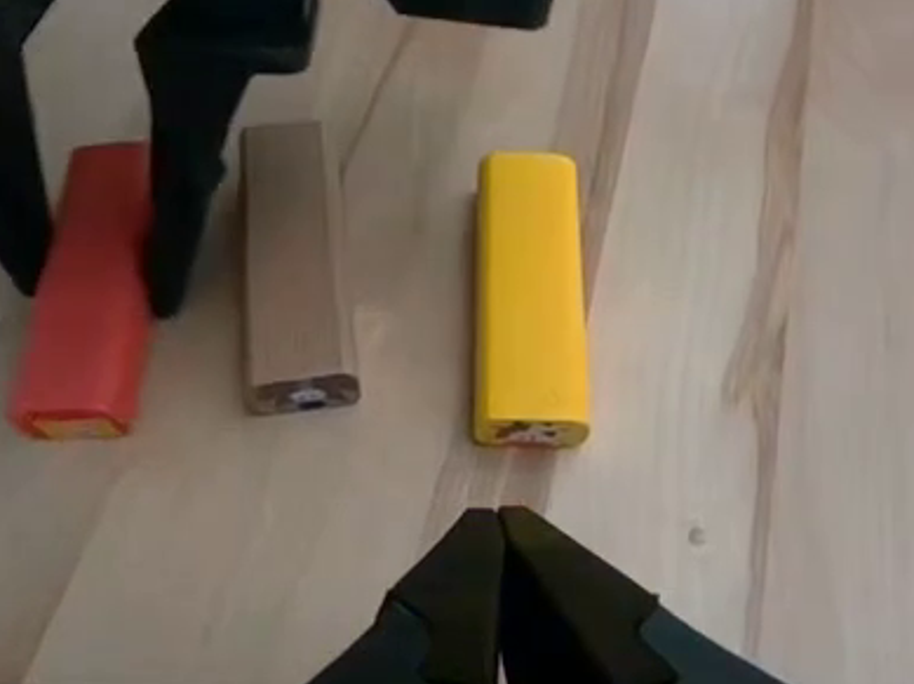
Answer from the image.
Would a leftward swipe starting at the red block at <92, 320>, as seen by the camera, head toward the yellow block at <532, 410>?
no
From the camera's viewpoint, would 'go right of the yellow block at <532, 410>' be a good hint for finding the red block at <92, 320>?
no
